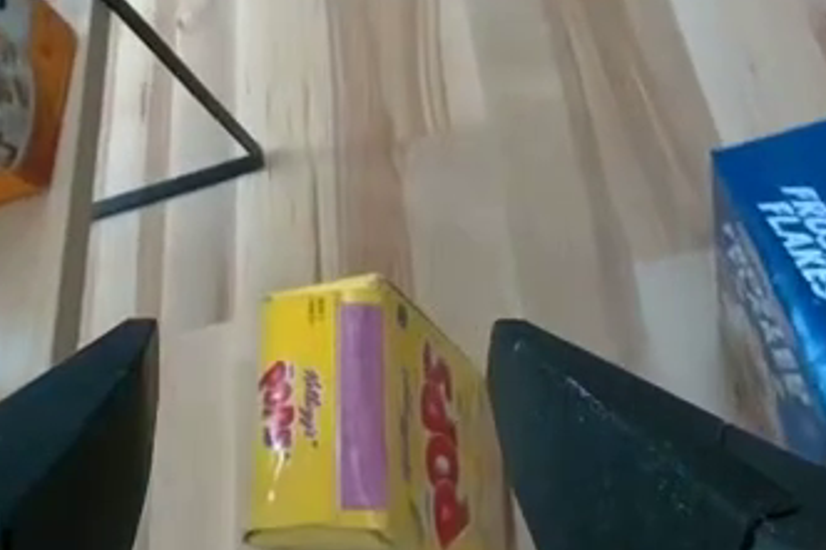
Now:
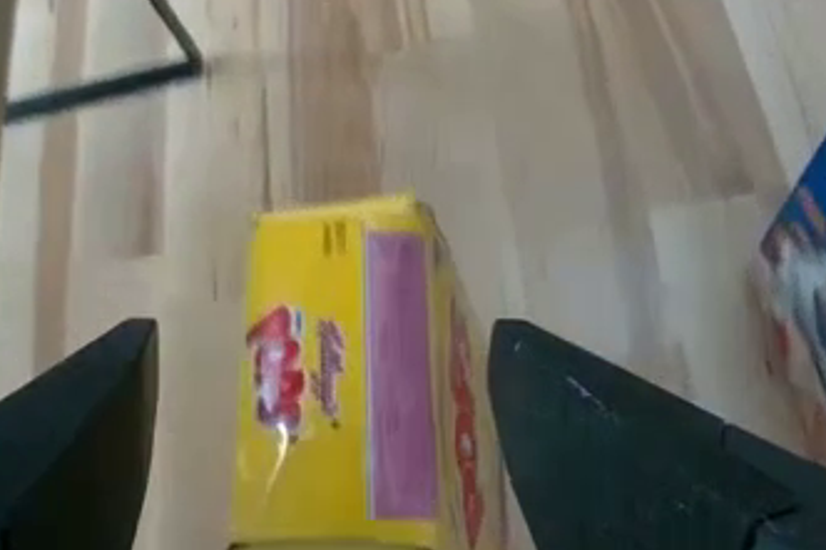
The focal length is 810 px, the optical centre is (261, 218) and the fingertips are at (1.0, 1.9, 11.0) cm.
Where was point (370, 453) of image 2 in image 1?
[338, 463]
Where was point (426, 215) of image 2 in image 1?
[388, 288]
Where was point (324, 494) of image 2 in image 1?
[306, 494]
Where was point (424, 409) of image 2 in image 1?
[378, 430]
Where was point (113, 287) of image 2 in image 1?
[194, 349]
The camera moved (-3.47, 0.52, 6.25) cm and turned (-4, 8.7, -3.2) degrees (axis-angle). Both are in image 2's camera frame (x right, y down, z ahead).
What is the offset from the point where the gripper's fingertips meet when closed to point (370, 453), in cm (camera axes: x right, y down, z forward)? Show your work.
Match in image 1: (338, 463)
Lens distortion: small
Without the rotation = (338, 463) rotated by (4, -8.7, 3.2) degrees = (202, 402)
Parallax in x = 202 - 370 = -168 px
Pixels from centre = 202 - 261 = -59 px
Depth = (focal length * move right - pixels from centre * move ahead) / parallax = (810 * (-3.47) - (-59) * 6.25) / (-168) = (-2810.7 - (-368.75)) / (-168) = -2441.95 / (-168) = 14.5 cm
Right of the camera = (x - centre x) * depth / focal length = (370 - 261) * 14.5 / 810 = 2.0 cm
Down from the camera = (y - centre y) * depth / focal length = (453 - 218) * 14.5 / 810 = 4.2 cm
From the fingertips = (right, down, depth) - fingertips = (2.0, 4.2, 14.5) - (1.0, 1.9, 11.0) = (1.0, 2.3, 3.5) cm
If I closed now, would that point be between the fingertips? no
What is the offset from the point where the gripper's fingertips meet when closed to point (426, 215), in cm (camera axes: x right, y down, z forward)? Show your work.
Match in image 1: (388, 288)
Lens distortion: small
Without the rotation = (388, 288) rotated by (4, -8.7, 3.2) degrees = (261, 234)
Parallax in x = 261 - 426 = -165 px
Pixels from centre = 261 - 261 = 0 px
Depth = (focal length * move right - pixels from centre * move ahead) / parallax = (810 * (-3.47) - 0 * 6.25) / (-165) = (-2810.7 - 0) / (-165) = -2810.7 / (-165) = 17.0 cm
Right of the camera = (x - centre x) * depth / focal length = (426 - 261) * 17.0 / 810 = 3.5 cm
Down from the camera = (y - centre y) * depth / focal length = (215 - 218) * 17.0 / 810 = -0.1 cm
From the fingertips = (right, down, depth) - fingertips = (3.5, -0.1, 17.0) - (1.0, 1.9, 11.0) = (2.5, -2.0, 6.0) cm
If I closed now, would that point be between the fingertips? no
